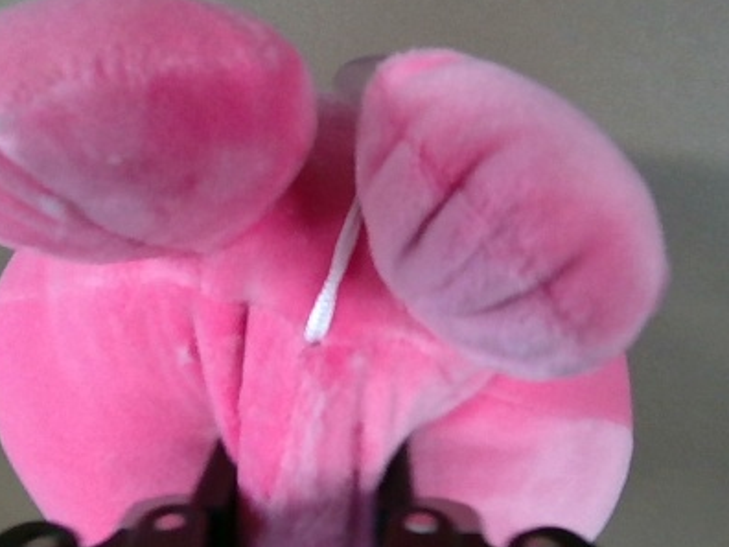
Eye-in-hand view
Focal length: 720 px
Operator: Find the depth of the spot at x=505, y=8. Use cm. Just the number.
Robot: 24.0
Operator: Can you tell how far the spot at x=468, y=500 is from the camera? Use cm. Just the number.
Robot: 15.6
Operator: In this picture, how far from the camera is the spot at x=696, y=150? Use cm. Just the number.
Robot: 25.3
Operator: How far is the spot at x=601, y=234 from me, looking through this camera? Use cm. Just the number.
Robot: 11.9
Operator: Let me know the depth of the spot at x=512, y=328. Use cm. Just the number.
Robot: 12.2
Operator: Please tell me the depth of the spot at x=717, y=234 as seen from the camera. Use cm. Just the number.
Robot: 26.2
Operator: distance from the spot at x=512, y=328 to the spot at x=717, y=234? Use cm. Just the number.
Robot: 17.7
